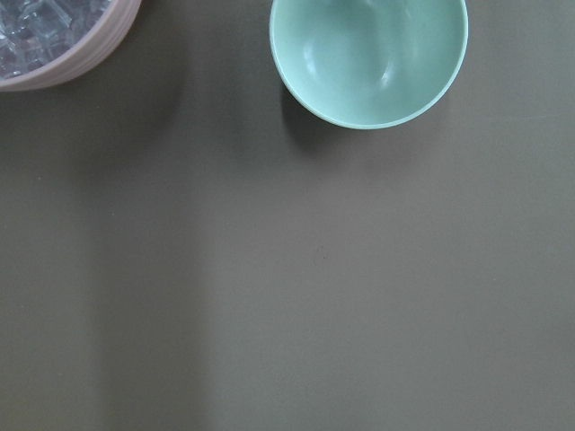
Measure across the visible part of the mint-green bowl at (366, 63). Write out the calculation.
True size ≈ 12.7 cm
Edges: (276, 64), (460, 64)
Size in the image = 460 − 276 = 184 px
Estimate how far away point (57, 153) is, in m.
0.341
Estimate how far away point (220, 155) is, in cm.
34.3
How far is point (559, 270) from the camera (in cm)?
35.4
